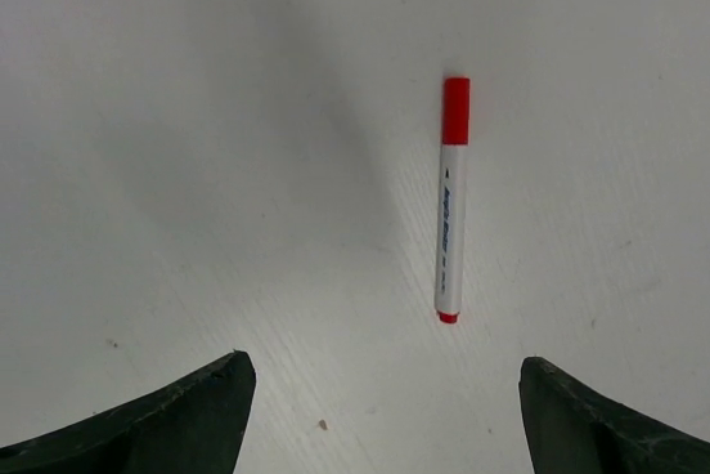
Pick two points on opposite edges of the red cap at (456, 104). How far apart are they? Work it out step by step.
Actual span ~ 3.0 cm
Edges: (455, 145), (457, 78)
Apparent span = sqrt((457 - 455)**2 + (145 - 78)**2) = 67 px
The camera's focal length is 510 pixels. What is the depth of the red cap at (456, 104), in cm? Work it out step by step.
Distance from the camera = focal length * actual span / apparent span = 510 * 3.0 / 67 = 22.8 cm
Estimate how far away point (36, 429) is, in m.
0.27
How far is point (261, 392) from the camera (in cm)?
28.1
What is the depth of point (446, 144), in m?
0.25
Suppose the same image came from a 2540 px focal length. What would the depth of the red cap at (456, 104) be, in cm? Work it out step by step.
Distance from the camera = focal length * actual span / apparent span = 2540 * 3.0 / 67 = 113.7 cm
